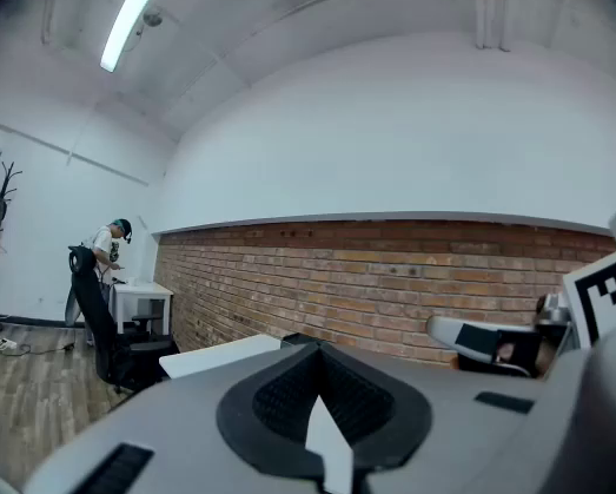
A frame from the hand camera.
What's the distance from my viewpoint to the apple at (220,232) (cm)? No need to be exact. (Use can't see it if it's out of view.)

can't see it

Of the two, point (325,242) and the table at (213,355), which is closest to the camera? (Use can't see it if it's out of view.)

I'd say the table at (213,355).

